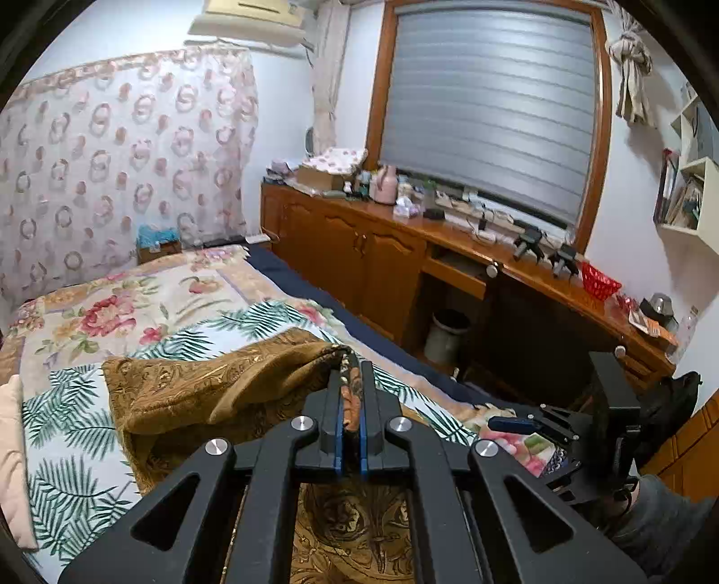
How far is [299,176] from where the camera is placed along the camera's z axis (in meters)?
1.777

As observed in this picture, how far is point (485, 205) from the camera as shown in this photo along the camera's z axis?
141.5cm

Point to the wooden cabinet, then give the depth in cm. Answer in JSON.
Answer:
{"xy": [359, 260], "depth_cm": 156.0}

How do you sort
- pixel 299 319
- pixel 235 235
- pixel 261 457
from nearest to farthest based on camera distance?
pixel 261 457 < pixel 299 319 < pixel 235 235

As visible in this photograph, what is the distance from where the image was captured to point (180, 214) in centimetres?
164.4

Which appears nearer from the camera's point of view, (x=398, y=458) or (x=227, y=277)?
(x=398, y=458)

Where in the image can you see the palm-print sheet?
[67, 454]

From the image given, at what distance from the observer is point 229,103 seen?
1475 mm

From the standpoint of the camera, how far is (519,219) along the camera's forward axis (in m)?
1.289

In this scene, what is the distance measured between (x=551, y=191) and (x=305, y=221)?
5.022 feet

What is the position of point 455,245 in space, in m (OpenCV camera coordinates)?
(0.450, -0.249, 1.145)

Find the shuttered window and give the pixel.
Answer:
(490, 113)

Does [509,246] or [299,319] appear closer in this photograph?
[299,319]

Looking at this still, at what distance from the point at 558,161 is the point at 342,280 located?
57.51 inches

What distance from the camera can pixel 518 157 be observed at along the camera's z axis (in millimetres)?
1159

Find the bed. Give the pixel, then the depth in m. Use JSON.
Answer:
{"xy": [148, 297], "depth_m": 0.882}

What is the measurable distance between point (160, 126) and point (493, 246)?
85.02 inches

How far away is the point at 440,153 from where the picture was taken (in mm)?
1484

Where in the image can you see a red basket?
(599,280)

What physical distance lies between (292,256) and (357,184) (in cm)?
70.4

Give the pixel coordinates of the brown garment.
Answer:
(216, 390)

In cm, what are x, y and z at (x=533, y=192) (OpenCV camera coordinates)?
(97.3, -59.3, 117.8)

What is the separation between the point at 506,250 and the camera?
1202 millimetres
